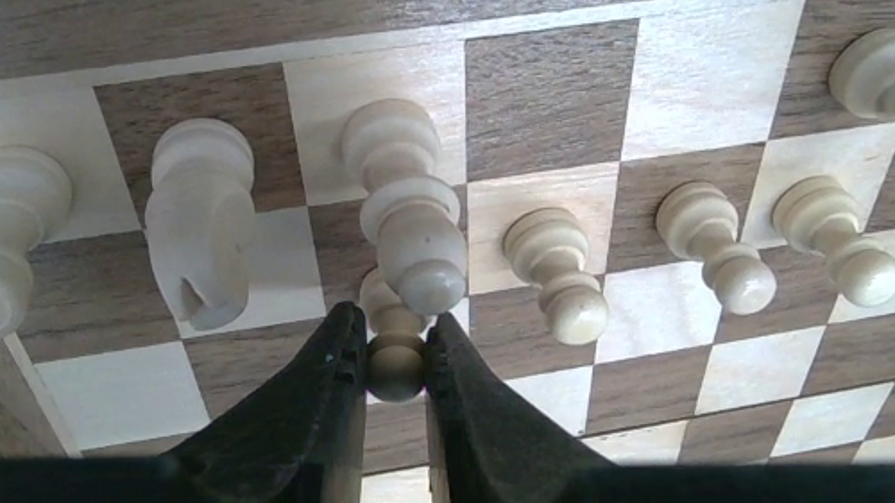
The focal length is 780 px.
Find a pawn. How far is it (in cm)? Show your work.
Position in the image: (697, 213)
Opposite edges: (671, 192), (768, 303)
Apparent size = √((768 - 671)² + (303 - 192)²) = 147 px
Actual size ≈ 2.8 cm
Distance from the camera = focal length × actual size / apparent size = 780 × 2.8 / 147 = 14.9 cm
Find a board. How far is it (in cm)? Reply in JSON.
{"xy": [613, 4], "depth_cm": 12.9}
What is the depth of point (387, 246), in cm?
11.2
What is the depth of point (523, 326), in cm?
17.6
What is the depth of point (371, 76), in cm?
13.1
